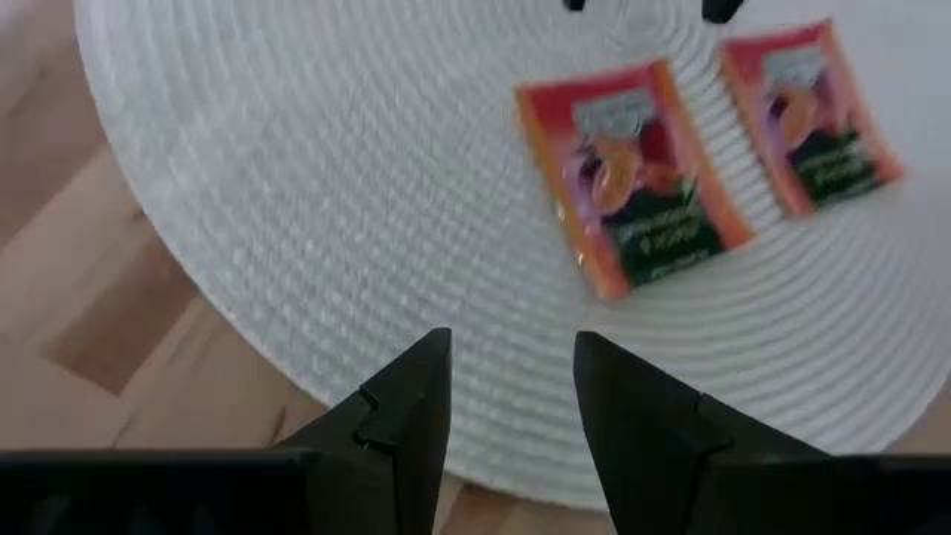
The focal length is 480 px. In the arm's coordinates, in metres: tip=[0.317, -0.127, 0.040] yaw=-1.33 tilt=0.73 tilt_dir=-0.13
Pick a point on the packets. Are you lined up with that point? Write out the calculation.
Packets: at (633, 177)
Where the gripper would land if lowered vertically: (477, 372)
Error right in the image ≈ 0.055 m
Error up in the image ≈ 0.069 m
Image right, in the arm's axes = (cos(yaw), sin(yaw)) = (cos(-1.33), sin(-1.33)) = (0.238, -0.971)
Image up, in the arm's axes = (-sin(yaw), cos(yaw)) = (0.971, 0.238)
Move = error right × image right + error up × image up = 0.055 × (0.238, -0.971) + 0.069 × (0.971, 0.238) = (0.080, -0.037) m
Goal = tip + move = (0.317, -0.127) + (0.080, -0.037) = (0.397, -0.164) m
Length of the move = √(0.080² + (-0.037)²) = 0.088 m
Lined up (within 0.02 m)? 0.088 ≥ 0.02, so no
